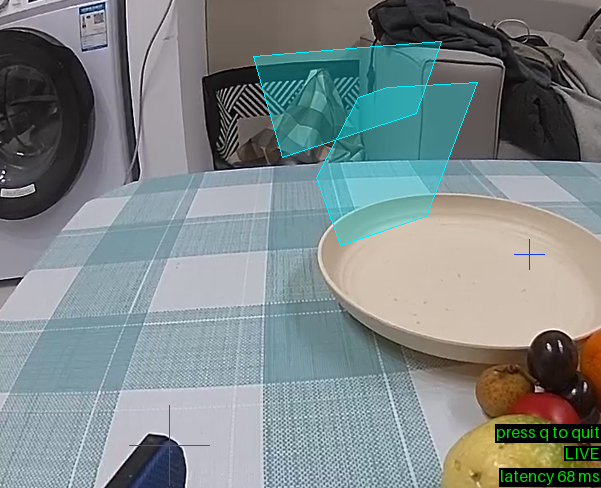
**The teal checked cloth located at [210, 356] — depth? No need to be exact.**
~27 cm

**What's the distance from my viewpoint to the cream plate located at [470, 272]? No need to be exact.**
~32 cm

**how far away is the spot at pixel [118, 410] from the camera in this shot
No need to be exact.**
~23 cm

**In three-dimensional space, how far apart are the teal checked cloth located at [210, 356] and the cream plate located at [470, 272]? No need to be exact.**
~18 cm

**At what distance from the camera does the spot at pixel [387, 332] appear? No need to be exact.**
~24 cm

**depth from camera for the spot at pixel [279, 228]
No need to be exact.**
~41 cm

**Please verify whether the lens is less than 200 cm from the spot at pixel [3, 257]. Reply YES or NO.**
YES

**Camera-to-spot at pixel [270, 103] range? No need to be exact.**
~164 cm

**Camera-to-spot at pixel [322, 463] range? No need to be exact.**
~20 cm

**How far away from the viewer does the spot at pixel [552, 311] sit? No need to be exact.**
~28 cm

